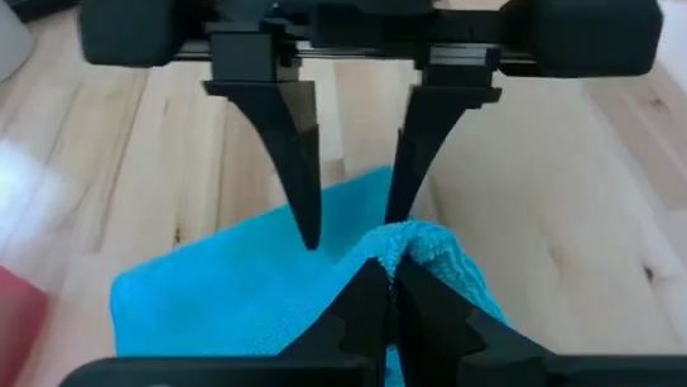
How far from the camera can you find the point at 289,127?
0.152 metres

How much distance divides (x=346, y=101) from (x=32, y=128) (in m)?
0.272

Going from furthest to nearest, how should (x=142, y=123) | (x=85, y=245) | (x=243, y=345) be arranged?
(x=142, y=123)
(x=85, y=245)
(x=243, y=345)

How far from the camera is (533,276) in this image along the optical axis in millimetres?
173

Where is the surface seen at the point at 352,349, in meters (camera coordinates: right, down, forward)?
(0.001, 0.023, 0.059)

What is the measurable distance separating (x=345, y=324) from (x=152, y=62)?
11.6cm

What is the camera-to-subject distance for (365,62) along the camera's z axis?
0.908 ft

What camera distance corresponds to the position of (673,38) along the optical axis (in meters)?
0.223

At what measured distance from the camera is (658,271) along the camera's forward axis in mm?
162

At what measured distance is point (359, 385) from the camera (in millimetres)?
35

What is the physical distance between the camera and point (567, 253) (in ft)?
0.573

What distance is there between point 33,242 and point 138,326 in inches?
5.40

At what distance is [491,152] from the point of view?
21.3 cm

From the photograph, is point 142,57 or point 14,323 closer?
point 142,57

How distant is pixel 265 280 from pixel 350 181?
6.6cm

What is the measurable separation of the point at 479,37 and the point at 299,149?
7.5 centimetres

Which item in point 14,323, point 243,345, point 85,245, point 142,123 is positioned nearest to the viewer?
point 243,345

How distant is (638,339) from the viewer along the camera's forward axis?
151 mm

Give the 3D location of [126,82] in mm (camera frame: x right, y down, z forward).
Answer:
(-179, -91, 339)

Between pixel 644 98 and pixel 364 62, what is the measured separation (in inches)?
6.37

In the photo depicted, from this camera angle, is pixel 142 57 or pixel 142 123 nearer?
pixel 142 57

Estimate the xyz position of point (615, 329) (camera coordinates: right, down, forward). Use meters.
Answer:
(0.105, 0.053, 0.154)
